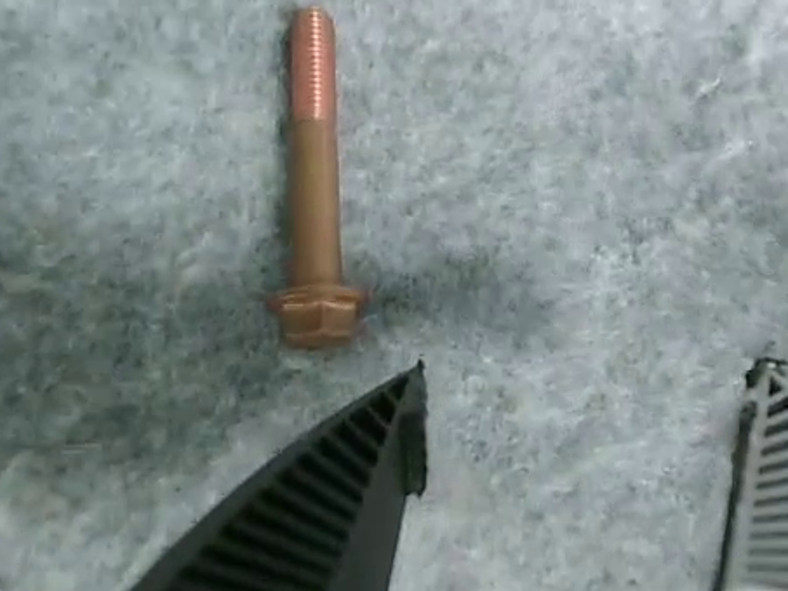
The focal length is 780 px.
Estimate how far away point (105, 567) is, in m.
0.150
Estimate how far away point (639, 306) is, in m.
0.177
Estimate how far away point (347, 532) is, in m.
0.095
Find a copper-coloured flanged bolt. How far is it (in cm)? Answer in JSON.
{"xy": [319, 308], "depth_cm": 15.3}
